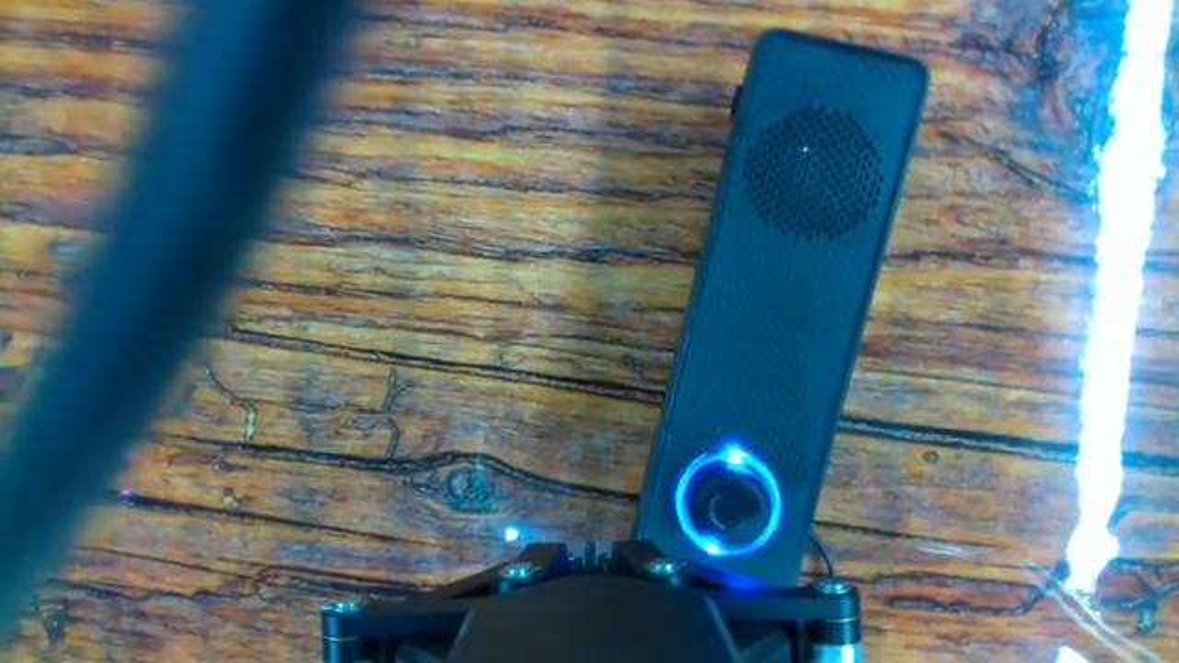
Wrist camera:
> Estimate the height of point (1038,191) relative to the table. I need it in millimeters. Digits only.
0
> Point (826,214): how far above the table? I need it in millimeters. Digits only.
60
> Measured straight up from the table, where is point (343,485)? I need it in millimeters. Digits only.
0
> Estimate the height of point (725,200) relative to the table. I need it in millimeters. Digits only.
55
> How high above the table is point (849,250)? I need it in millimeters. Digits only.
61
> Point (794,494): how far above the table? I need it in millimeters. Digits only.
60
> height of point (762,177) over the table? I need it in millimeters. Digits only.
56
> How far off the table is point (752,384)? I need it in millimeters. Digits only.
57
